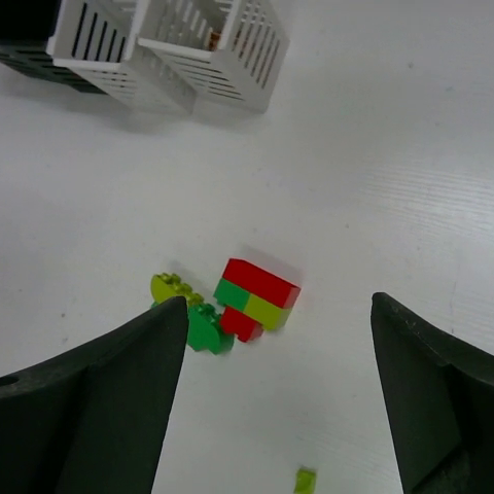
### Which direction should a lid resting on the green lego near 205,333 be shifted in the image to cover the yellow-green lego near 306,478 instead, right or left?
Right

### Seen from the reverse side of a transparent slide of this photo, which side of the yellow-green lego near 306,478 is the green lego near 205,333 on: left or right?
Right

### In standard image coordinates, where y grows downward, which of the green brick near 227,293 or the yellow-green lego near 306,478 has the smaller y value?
The green brick

